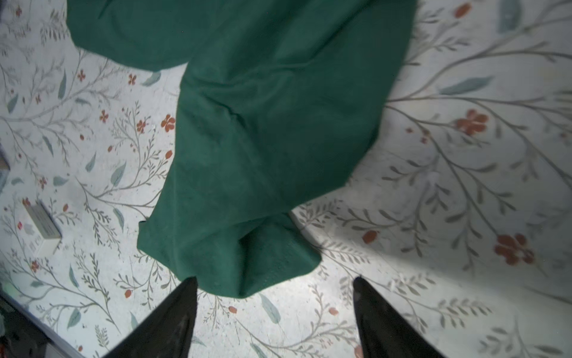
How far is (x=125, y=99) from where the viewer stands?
21.8 cm

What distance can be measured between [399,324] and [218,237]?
111mm

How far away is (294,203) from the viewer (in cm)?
13.2

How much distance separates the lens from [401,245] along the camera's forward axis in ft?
0.456

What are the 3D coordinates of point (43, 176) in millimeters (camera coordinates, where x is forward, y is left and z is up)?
(260, 302, -2)

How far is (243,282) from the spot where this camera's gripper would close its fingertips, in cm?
6.5

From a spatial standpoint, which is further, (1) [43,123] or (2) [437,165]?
(1) [43,123]

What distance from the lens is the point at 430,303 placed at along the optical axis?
0.133 metres

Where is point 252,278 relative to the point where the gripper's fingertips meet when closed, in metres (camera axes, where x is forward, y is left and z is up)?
(0.057, 0.017, -0.022)

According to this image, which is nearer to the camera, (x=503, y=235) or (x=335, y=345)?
(x=503, y=235)

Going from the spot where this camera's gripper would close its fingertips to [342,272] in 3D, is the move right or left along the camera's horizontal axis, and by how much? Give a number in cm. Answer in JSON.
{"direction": "right", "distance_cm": 5.1}

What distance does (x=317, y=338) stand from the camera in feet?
0.511

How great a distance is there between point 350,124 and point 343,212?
6.2 centimetres

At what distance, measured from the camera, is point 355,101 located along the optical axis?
0.123 meters

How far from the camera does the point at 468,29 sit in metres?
0.128

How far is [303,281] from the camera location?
0.524 ft

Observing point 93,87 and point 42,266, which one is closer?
point 93,87

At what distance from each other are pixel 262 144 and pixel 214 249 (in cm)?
7.8

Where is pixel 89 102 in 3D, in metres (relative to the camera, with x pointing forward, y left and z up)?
(0.234, 0.217, 0.079)

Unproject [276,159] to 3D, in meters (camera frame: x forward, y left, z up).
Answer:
(0.132, 0.000, 0.009)

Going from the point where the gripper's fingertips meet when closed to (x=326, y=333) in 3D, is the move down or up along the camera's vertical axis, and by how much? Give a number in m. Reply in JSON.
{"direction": "down", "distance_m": 0.063}

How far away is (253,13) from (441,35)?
124 mm

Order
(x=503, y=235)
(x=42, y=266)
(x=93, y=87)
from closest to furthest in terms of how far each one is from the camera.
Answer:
(x=503, y=235) → (x=93, y=87) → (x=42, y=266)

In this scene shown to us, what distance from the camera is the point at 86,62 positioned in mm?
236

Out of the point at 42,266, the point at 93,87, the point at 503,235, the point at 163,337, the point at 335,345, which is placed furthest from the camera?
the point at 42,266

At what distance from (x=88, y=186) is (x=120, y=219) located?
0.202 ft

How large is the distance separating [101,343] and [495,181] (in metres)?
0.388
